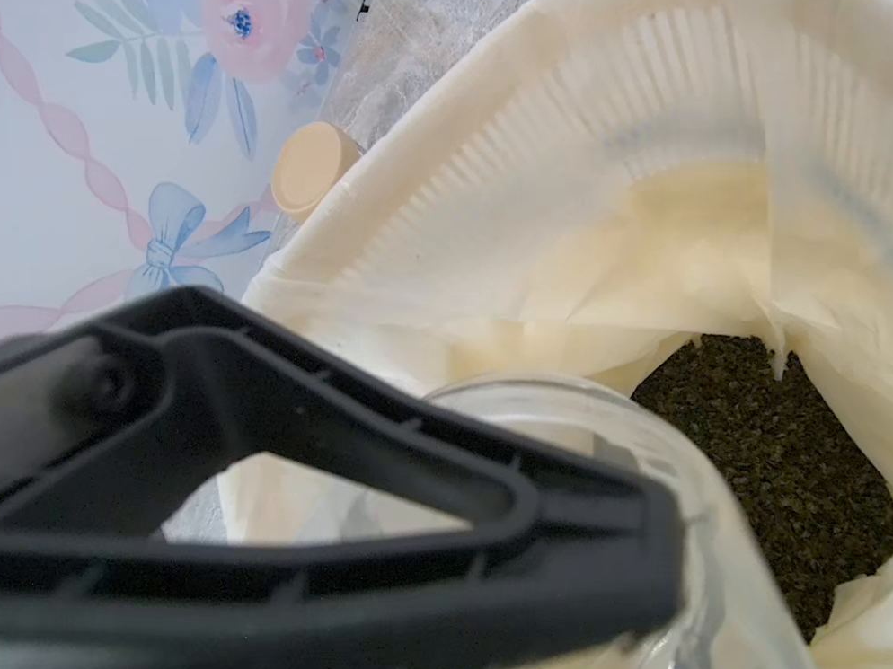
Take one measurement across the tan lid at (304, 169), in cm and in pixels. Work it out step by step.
Physical size ≈ 8.2 cm
Endpoints: (276, 202), (340, 129)
Size in pixels = √((340 - 276)² + (202 - 129)²) = 97 px
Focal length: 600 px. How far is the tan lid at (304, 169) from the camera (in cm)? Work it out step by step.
Depth = focal length · physical size / size in pixels = 600 · 8.2 / 97 = 50.7 cm
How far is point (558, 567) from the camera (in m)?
0.068
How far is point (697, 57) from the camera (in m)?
0.210
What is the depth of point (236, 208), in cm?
72.2
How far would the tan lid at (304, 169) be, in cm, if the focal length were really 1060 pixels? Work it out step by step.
Depth = focal length · physical size / size in pixels = 1060 · 8.2 / 97 = 89.6 cm
